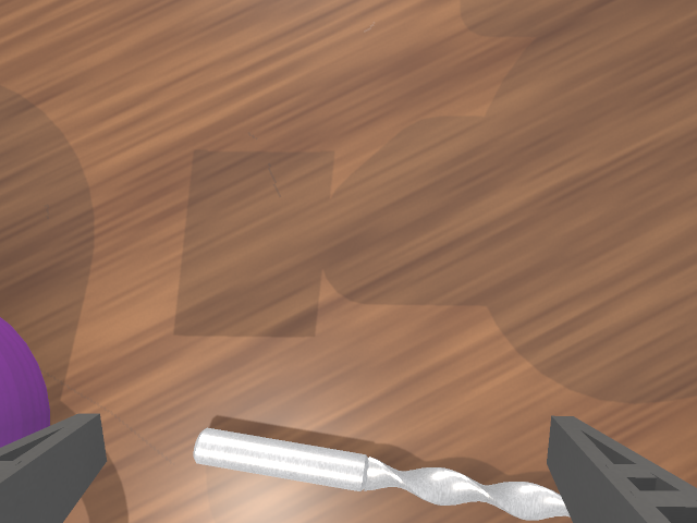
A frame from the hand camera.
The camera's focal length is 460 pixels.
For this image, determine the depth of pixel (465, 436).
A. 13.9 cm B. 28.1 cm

A

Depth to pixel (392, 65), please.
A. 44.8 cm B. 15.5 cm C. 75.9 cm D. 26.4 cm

B

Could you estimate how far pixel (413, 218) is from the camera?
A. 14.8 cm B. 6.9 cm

A

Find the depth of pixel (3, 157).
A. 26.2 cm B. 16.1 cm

B

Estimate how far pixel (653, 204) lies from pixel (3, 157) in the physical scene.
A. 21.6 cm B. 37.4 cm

A

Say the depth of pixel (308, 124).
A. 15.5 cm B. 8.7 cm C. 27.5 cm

A

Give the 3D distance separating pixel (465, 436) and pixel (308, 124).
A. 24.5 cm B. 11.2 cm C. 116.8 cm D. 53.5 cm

B

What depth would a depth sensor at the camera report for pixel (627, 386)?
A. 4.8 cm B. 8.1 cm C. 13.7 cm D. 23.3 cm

C

